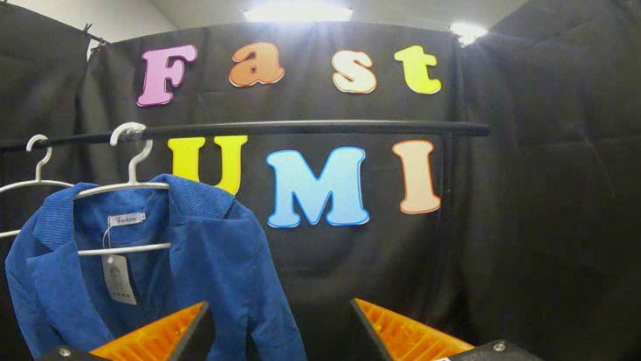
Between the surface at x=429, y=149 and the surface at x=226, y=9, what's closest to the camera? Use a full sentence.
Between the surface at x=226, y=9 and the surface at x=429, y=149, the nearer to the camera turns out to be the surface at x=429, y=149.
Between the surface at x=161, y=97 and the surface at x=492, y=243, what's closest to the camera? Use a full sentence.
Between the surface at x=492, y=243 and the surface at x=161, y=97, the nearer to the camera turns out to be the surface at x=492, y=243.
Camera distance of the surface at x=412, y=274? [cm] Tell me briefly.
The surface at x=412, y=274 sits 96.9 cm from the camera.
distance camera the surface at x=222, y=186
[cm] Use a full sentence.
The range from the camera to the surface at x=222, y=186 is 99.5 cm.
